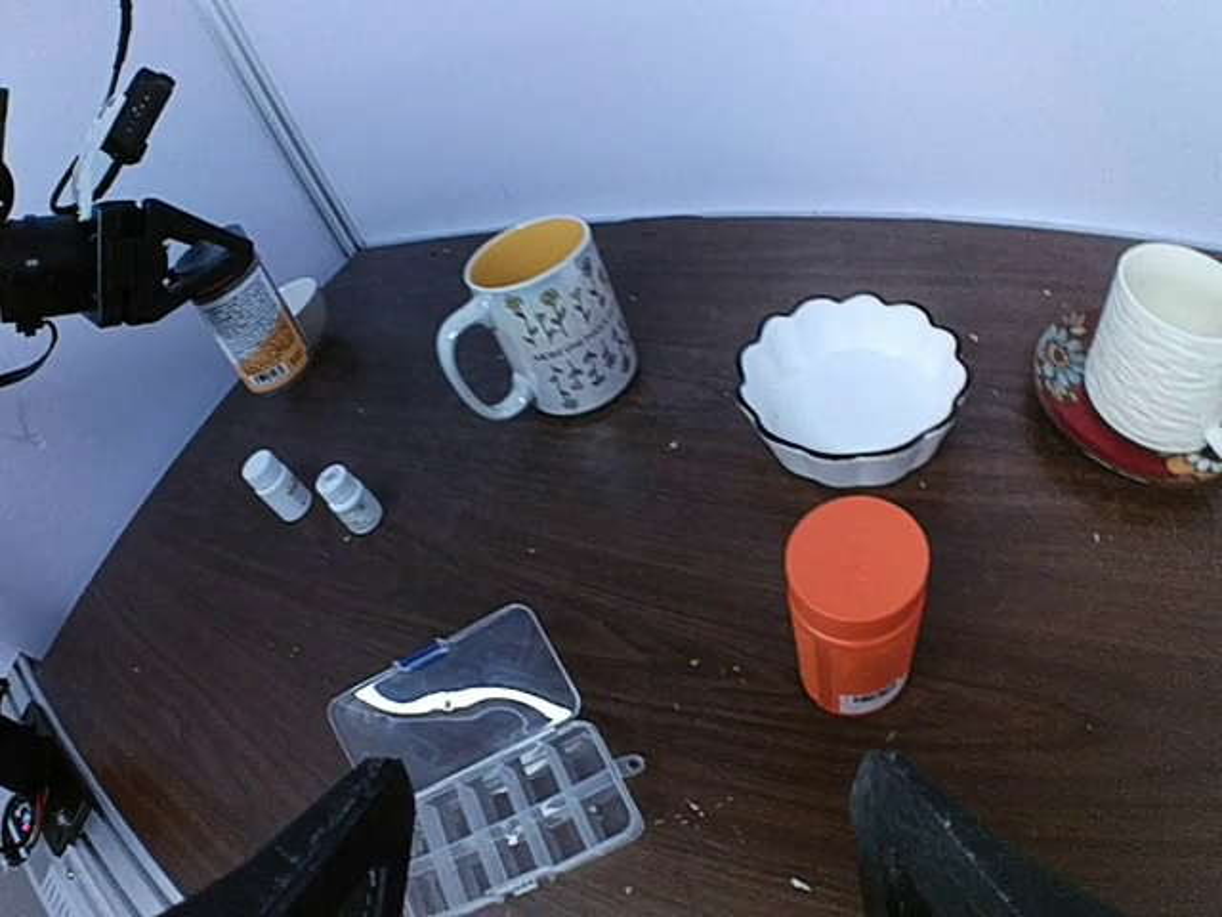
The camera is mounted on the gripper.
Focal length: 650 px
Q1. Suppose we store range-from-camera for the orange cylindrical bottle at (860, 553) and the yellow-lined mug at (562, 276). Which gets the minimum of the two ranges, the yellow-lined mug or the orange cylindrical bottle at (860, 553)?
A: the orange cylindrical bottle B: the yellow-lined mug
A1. A: the orange cylindrical bottle

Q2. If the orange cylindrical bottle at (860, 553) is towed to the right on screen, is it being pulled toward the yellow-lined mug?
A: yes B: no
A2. B: no

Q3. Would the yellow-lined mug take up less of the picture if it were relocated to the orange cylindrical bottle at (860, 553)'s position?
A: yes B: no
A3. B: no

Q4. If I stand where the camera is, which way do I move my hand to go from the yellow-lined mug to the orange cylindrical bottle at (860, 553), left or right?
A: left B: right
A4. B: right

